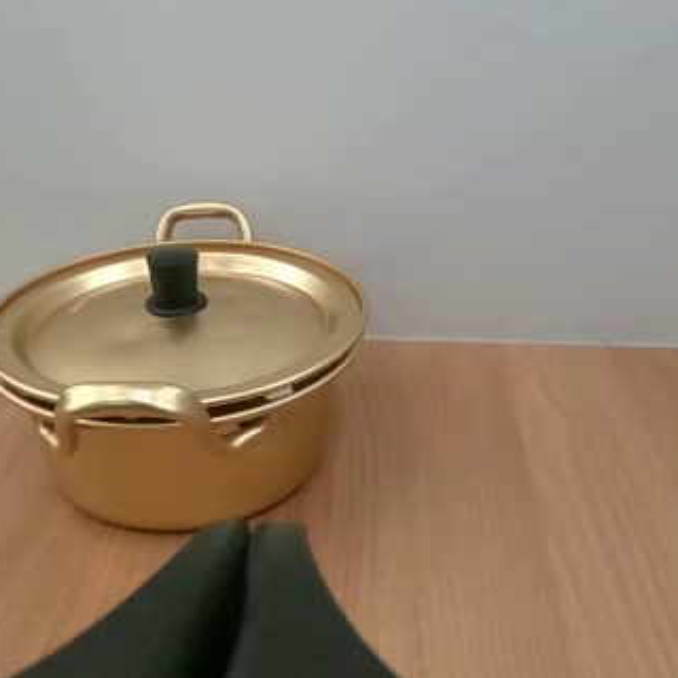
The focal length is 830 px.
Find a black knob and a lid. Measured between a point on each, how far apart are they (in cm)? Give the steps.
Black knob: pixel (174, 297), depth ≈ 36.3 cm
Lid: pixel (227, 318), depth ≈ 36.5 cm
Offset in the image plane ≈ 2.5 cm
Depth offset = 36.5 - 36.3 = 0.2 cm
Total distance = √(offset in the image plane² + depth offset²) = √(2.5² + 0.2²) = 2.5 cm
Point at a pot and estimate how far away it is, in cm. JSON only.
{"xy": [170, 369], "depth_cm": 32.2}
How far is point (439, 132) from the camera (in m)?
0.45
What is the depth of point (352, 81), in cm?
43.5
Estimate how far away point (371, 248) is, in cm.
48.3
